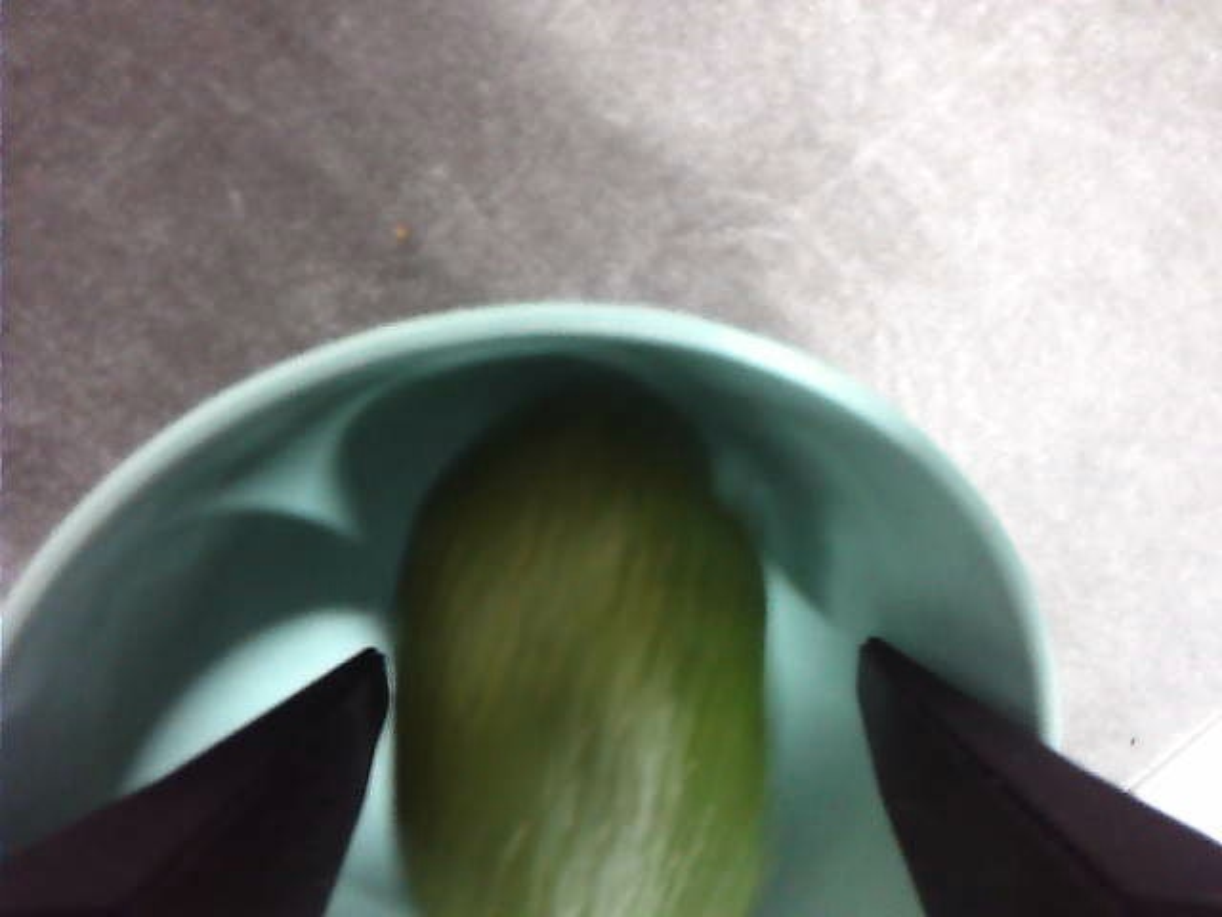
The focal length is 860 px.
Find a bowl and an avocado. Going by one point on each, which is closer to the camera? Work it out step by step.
Bowl: pixel (860, 461), depth ≈ 12.5 cm
Avocado: pixel (583, 669), depth ≈ 9.7 cm
Depths: 9.7 < 12.5
Closer: avocado
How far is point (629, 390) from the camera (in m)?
0.123
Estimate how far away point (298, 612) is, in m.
0.132
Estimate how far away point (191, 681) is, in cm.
12.3
